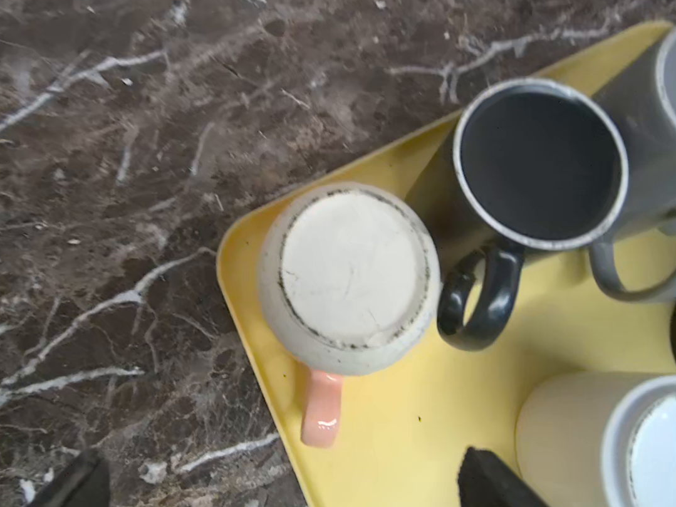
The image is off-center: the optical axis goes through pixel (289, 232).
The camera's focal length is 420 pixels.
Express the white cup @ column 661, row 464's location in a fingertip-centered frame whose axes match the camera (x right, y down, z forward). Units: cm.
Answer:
15.7, 3.8, 8.1
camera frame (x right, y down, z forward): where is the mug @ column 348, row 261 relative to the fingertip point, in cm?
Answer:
2.8, -4.1, 9.3
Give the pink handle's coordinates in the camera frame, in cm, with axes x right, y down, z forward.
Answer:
1.8, 8.0, 20.7
